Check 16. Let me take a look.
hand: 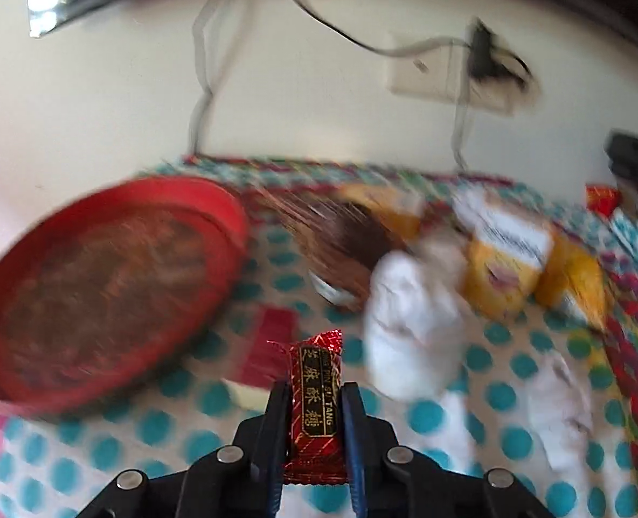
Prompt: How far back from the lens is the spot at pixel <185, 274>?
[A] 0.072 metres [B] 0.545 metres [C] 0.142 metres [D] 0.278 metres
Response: [D] 0.278 metres

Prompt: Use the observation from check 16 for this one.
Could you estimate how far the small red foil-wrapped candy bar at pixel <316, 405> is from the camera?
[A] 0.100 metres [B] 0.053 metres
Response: [A] 0.100 metres

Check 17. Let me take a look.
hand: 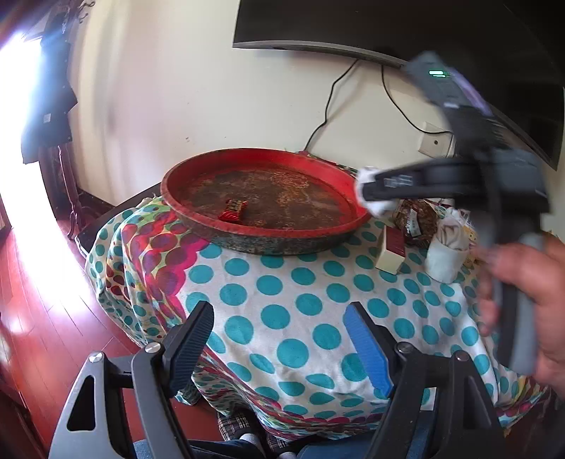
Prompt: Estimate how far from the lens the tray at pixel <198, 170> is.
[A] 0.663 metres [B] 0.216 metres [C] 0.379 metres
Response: [C] 0.379 metres

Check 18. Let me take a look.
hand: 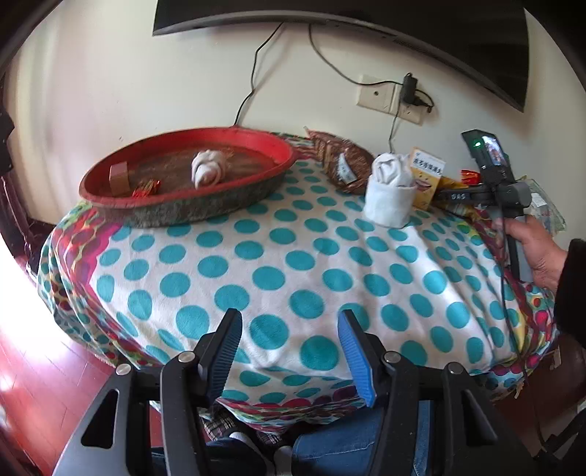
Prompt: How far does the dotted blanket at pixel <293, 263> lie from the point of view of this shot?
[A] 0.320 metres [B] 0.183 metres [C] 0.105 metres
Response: [B] 0.183 metres

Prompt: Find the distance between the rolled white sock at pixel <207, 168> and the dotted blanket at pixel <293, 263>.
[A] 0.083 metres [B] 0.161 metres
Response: [B] 0.161 metres

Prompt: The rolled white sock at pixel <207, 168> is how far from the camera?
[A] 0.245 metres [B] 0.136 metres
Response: [A] 0.245 metres

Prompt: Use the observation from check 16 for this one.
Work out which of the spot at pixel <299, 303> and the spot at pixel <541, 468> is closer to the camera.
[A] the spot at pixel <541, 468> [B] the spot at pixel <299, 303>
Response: [A] the spot at pixel <541, 468>

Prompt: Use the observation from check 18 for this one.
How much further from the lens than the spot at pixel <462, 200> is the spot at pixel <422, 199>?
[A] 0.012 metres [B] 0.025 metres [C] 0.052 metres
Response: [C] 0.052 metres

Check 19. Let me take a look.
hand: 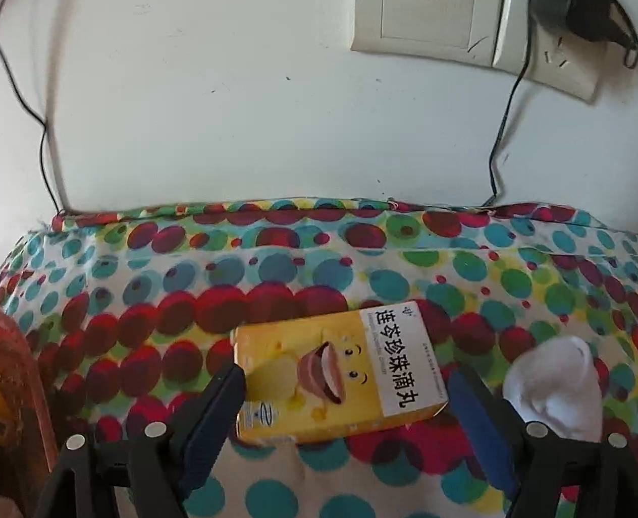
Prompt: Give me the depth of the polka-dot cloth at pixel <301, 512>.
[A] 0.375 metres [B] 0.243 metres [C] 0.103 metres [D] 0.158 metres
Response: [C] 0.103 metres

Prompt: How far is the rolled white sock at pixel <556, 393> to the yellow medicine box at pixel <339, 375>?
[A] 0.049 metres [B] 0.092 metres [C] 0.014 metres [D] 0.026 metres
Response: [B] 0.092 metres

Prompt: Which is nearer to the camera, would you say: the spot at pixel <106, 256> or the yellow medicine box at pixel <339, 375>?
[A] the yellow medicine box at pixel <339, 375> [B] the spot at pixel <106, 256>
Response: [A] the yellow medicine box at pixel <339, 375>

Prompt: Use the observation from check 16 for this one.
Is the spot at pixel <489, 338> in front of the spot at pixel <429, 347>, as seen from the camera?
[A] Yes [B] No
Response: [B] No

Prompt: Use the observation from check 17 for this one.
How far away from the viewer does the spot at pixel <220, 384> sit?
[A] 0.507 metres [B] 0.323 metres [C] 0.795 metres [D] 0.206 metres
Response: [B] 0.323 metres

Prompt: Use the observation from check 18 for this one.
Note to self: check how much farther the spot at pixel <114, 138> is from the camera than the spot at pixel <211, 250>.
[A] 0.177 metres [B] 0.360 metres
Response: [B] 0.360 metres

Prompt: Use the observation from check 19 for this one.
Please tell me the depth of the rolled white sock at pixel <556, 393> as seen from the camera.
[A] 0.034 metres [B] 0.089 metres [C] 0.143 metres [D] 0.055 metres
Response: [B] 0.089 metres

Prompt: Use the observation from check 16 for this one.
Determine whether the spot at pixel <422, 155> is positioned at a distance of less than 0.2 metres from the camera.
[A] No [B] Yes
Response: [A] No

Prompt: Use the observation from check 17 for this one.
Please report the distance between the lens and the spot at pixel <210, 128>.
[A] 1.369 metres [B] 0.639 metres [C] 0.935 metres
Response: [B] 0.639 metres

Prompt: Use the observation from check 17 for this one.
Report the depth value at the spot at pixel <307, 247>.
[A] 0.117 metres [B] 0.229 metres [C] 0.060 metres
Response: [B] 0.229 metres

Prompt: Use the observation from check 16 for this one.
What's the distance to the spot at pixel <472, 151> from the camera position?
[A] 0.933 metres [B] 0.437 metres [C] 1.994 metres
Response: [B] 0.437 metres

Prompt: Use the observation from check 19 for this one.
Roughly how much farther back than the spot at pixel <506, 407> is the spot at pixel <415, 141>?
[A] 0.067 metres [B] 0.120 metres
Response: [B] 0.120 metres

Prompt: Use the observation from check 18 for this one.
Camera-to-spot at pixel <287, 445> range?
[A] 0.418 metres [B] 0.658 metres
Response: [A] 0.418 metres

